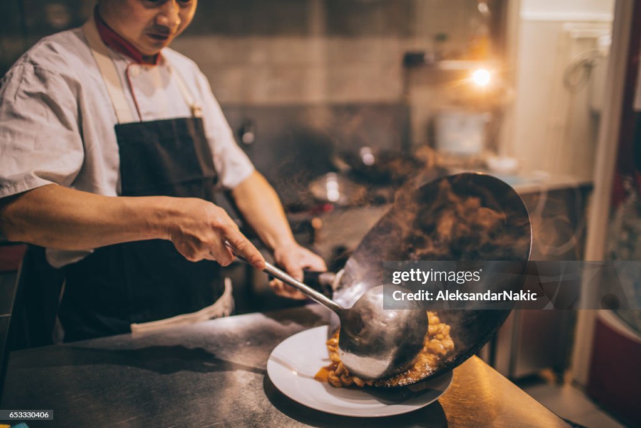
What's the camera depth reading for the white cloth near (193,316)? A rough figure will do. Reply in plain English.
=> The white cloth near (193,316) sits about 1.3 metres away.
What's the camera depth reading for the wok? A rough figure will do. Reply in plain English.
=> 1.1 metres from the camera.
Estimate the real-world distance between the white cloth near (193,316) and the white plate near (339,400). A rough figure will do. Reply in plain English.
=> Approximately 0.5 metres.
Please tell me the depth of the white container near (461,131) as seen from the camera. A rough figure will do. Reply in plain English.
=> 2.6 metres.
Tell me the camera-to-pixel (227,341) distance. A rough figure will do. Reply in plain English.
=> Roughly 1.1 metres.
